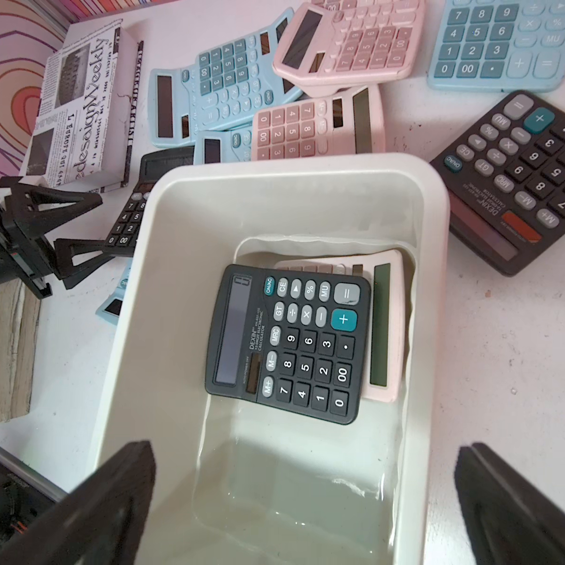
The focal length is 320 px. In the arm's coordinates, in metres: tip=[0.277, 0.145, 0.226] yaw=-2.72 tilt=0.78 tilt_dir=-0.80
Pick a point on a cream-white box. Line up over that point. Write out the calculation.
Cream-white box: pixel (294, 163)
Spot straight below the gripper: (384, 405)
Gap right in the image ≈ -0.036 m
Gap up in the image ≈ 0.147 m
Image right, in the arm's axes = (cos(yaw), sin(yaw)) = (cos(-2.72), sin(-2.72)) = (-0.912, -0.409)
Image up, in the arm's axes = (-sin(yaw), cos(yaw)) = (0.409, -0.912)
Move = gap right · image right + gap up · image up = -0.036 · (-0.912, -0.409) + 0.147 · (0.409, -0.912) = (0.093, -0.119) m
New position = tip + move = (0.277, 0.145) + (0.093, -0.119) = (0.370, 0.026) m
Length of the move = √(0.093² + (-0.119)²) = 0.151 m
Lined up to begin with (within 0.02 m)? 0.151 ≥ 0.02, so no
